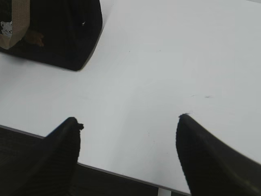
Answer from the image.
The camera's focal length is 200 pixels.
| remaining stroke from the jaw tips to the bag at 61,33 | 27 cm. |
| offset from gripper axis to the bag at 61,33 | 11 cm to the left, 2 cm up. |
